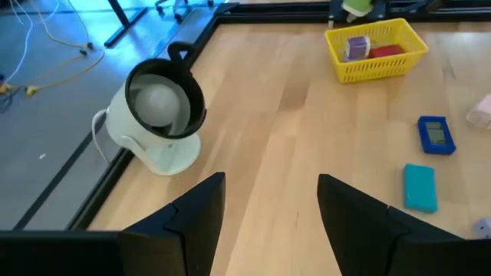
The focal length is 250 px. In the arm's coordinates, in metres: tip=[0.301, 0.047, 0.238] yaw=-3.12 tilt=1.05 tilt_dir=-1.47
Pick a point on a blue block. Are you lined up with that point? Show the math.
Blue block: pixel (420, 188)
Where the gripper would land if lowered straight down: below the image
Offset right in the image ≈ 0.185 m
Offset up in the image ≈ 0.104 m
Image right, in the arm's axes = (cos(yaw), sin(yaw)) = (cos(-3.12), sin(-3.12)) = (-1.000, -0.022)
Image up, in the arm's axes = (-sin(yaw), cos(yaw)) = (0.022, -1.000)
Move = offset right × image right + offset up × image up = 0.185 × (-1.000, -0.022) + 0.104 × (0.022, -1.000) = (-0.183, -0.108) m
Goal = tip + move = (0.301, 0.047) + (-0.183, -0.108) = (0.118, -0.061) m
Distance to move = √((-0.183)² + (-0.108)²) = 0.212 m
Lined up (within 0.02 m)? 0.212 ≥ 0.02, so no
